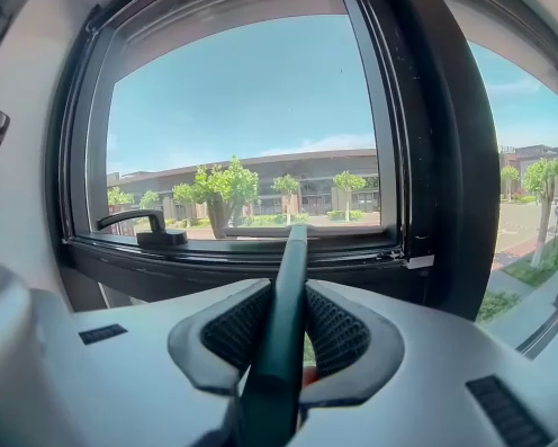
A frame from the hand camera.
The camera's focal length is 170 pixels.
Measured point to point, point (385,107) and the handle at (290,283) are 23.5 cm apart.
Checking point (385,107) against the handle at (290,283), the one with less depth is the handle at (290,283).
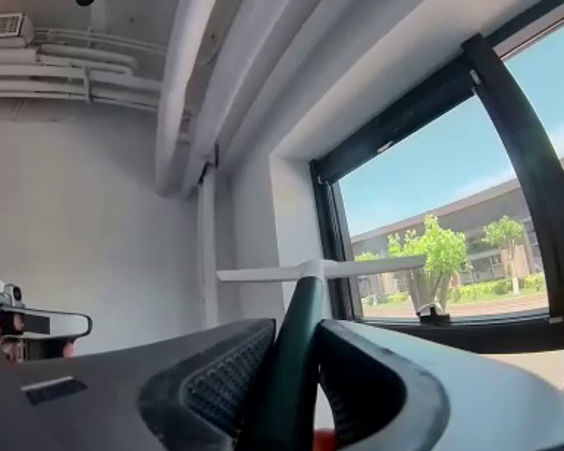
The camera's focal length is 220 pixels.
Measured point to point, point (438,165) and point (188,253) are 181.8 cm apart.
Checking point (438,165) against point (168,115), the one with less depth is point (438,165).
